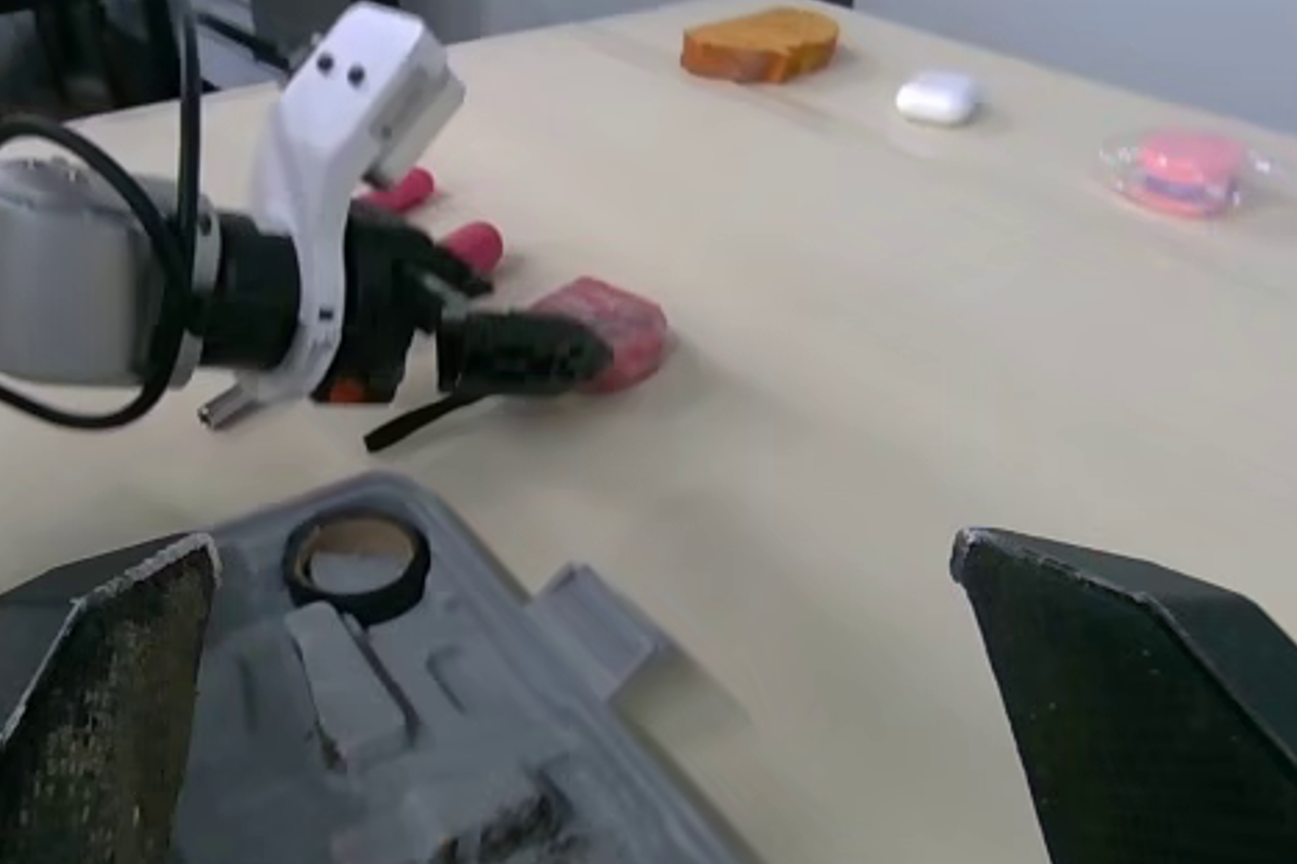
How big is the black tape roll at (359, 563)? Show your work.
Actual span ≈ 4.6 cm
Opposite edges: (287, 542), (425, 582)
Span in the image = √((425 - 287)² + (582 - 542)²) = 144 px
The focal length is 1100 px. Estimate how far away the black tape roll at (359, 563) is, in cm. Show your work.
Depth = focal length × actual span / span in the image = 1100 × 4.6 / 144 = 35.1 cm
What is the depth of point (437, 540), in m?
0.352
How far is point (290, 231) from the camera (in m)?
0.337
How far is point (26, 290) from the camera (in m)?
0.293
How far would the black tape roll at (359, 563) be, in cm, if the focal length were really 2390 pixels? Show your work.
Depth = focal length × actual span / span in the image = 2390 × 4.6 / 144 = 76.3 cm
